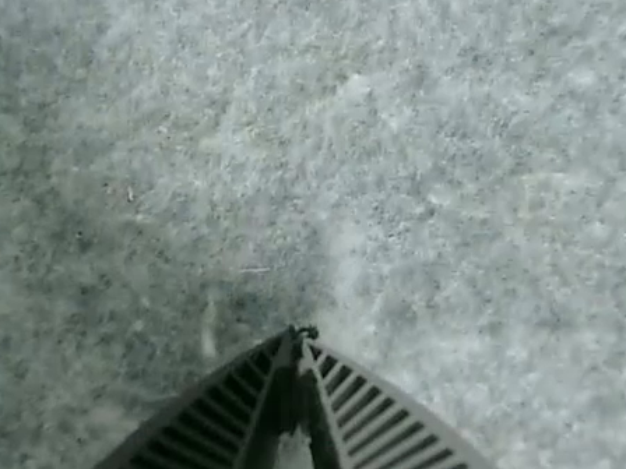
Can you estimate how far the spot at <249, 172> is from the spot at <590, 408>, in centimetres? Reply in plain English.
~8.6cm
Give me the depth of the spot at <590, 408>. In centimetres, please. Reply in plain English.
Roughly 12.3cm.
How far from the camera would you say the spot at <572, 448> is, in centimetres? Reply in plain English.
About 12.3cm.
